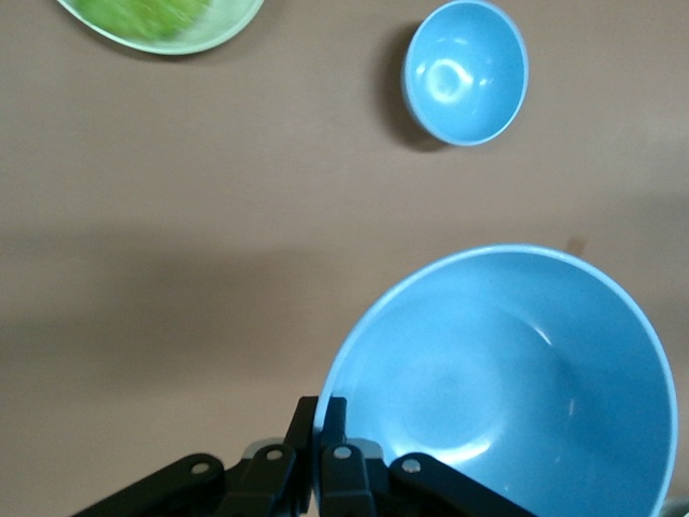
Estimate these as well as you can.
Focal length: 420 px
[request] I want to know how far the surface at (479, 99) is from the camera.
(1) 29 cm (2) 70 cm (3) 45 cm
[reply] (3) 45 cm
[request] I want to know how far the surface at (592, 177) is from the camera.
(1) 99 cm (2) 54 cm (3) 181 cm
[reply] (2) 54 cm
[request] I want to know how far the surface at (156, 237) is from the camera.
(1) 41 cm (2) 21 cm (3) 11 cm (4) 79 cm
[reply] (1) 41 cm
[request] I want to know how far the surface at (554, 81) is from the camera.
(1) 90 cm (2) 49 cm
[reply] (2) 49 cm
